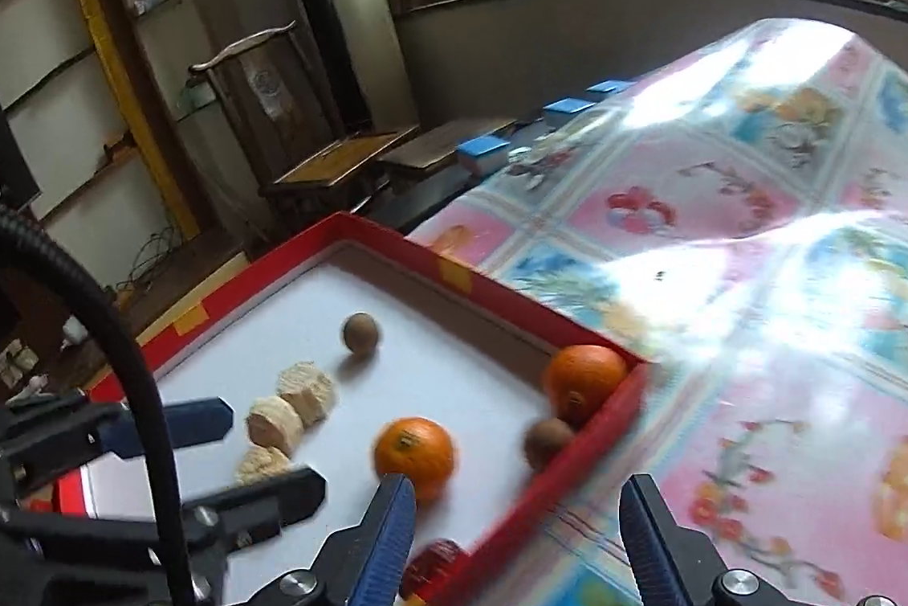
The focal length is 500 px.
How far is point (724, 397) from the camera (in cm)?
20.9
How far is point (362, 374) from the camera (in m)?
0.250
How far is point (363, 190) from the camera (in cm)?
137.5
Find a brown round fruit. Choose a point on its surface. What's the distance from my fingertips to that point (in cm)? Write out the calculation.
Where the fingertips would meet: at (514, 499), depth ≈ 12.9 cm
Brown round fruit: at (547, 439), depth ≈ 18.3 cm
Ahead = object depth − fingertip depth = 18.3 − 12.9 = 5.4 cm
Right of the fingertips ≈ 1.3 cm
Down from the fingertips ≈ -0.8 cm
Straight-line distance = √(ahead² + right² + down²) = √(5.4² + 1.3² + (-0.8)²) = 5.6 cm
